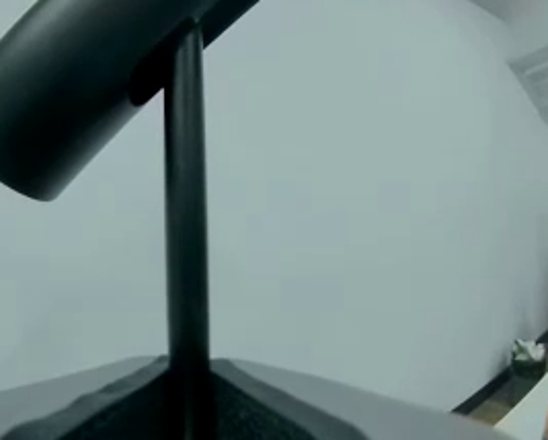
**Question:** 20 inches — is the point at (74,251) closer than that to the camera?
**Answer:** no

**Question:** Would you say the point at (74,303) or the point at (464,239) is farther from the camera?
**Answer:** the point at (464,239)

**Question:** hey which is further back, the point at (58,317) or the point at (390,161)
**Answer:** the point at (390,161)

**Question:** At what distance from the camera does the point at (302,181) appear?
**Answer:** approx. 43.8 inches

**Question:** Let me know the depth of the point at (292,15).
**Answer:** approx. 46.5 inches

